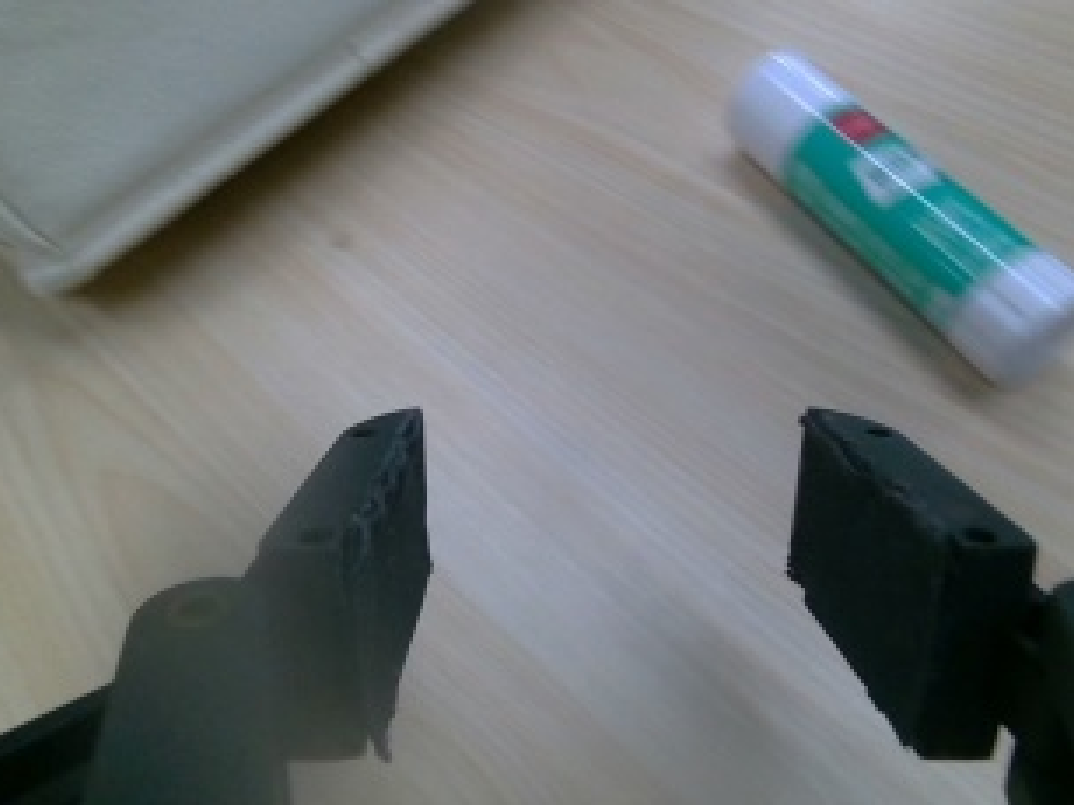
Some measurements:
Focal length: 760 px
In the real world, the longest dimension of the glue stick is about ten centimetres.
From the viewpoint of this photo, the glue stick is fifteen centimetres away.
